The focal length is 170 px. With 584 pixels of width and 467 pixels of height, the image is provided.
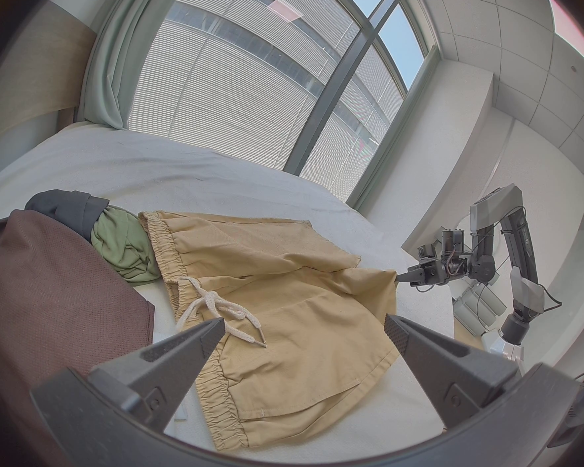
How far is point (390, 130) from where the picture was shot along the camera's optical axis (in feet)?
5.28

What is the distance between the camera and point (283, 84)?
1002 millimetres

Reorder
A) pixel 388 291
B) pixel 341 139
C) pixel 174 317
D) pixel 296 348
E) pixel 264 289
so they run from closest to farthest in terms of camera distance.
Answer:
pixel 174 317, pixel 296 348, pixel 264 289, pixel 388 291, pixel 341 139

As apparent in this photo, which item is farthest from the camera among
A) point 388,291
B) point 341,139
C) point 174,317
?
point 341,139

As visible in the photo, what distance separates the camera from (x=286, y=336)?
8.25 inches

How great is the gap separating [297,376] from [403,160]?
223.0 centimetres

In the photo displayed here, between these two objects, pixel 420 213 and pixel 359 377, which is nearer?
pixel 359 377

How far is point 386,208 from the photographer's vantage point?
1.86 m

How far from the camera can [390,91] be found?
1.40 m

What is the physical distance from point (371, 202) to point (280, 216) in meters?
1.80

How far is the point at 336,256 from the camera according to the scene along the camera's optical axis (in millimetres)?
374

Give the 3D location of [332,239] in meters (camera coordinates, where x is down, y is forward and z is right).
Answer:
(0.019, 0.574, 0.138)

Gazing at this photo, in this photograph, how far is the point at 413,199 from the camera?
5.395 feet

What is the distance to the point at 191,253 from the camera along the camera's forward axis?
0.659ft

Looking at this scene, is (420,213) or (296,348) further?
(420,213)

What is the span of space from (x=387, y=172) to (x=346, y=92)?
1.05 m

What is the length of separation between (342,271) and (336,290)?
52mm

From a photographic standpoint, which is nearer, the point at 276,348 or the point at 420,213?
the point at 276,348

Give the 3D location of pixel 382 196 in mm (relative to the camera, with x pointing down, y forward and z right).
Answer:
(-447, 1876, 1095)

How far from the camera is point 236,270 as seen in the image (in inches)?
8.84

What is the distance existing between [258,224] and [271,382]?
1.080 feet

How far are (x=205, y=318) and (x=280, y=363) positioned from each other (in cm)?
10.2

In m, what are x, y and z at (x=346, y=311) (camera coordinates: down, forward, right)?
(0.139, 0.278, 0.096)
